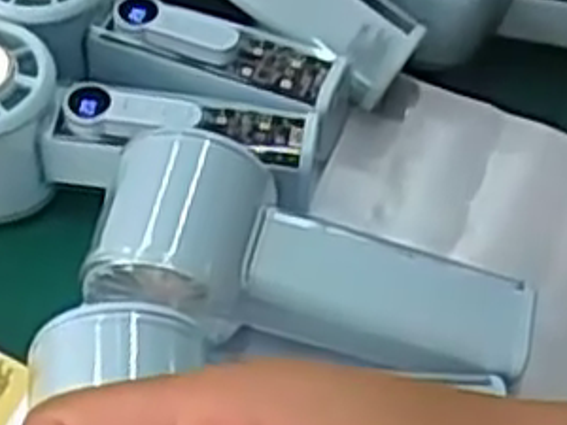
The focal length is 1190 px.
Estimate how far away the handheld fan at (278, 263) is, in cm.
42.3
